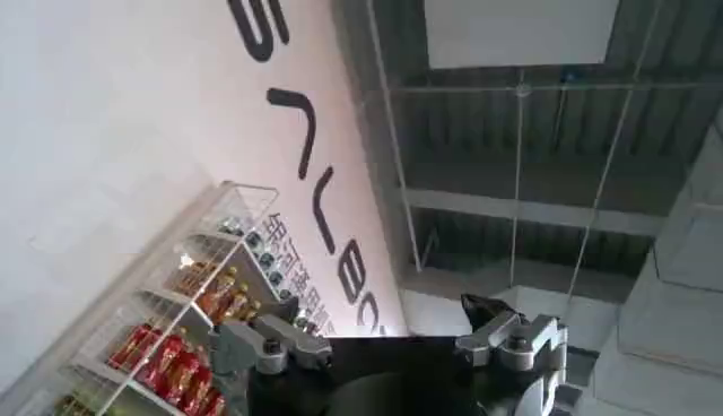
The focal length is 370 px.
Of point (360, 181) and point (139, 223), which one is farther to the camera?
point (360, 181)

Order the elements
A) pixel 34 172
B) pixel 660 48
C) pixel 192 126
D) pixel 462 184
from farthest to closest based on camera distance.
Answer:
pixel 462 184
pixel 660 48
pixel 192 126
pixel 34 172

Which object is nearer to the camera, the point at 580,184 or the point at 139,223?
the point at 139,223

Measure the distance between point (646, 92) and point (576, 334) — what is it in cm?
190.3

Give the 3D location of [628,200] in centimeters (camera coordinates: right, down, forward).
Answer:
(150.8, -7.2, 207.8)

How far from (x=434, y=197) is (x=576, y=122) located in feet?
3.36

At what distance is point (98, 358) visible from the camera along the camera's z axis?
0.87 metres

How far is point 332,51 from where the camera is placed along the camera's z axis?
1756mm

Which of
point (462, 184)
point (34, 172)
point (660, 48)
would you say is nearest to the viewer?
point (34, 172)

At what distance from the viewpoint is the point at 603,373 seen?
2.47 meters

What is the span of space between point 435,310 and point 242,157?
244.8 cm

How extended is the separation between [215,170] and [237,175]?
0.10 m

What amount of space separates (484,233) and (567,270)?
0.73 metres

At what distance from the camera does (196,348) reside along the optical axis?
0.99 m

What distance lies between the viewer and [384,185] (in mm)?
2620

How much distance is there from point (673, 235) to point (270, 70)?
1.84 metres

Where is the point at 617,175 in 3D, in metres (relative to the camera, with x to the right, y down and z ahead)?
(1.544, -0.229, 2.224)

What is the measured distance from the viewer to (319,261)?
6.297ft

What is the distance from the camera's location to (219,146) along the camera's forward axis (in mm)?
1213

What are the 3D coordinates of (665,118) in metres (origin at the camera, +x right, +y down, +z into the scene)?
(1.719, -0.541, 2.071)

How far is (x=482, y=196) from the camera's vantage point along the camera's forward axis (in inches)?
97.21

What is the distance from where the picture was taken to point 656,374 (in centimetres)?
220.6
